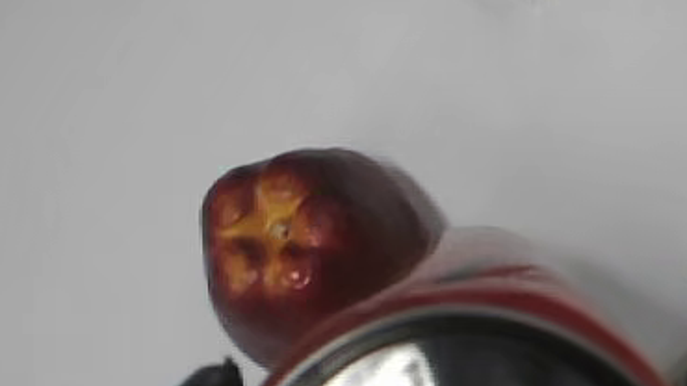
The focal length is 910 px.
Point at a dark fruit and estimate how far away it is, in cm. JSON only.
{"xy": [290, 244], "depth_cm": 26.6}
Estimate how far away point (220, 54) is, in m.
0.339
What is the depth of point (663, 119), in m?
0.309
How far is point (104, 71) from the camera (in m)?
0.338
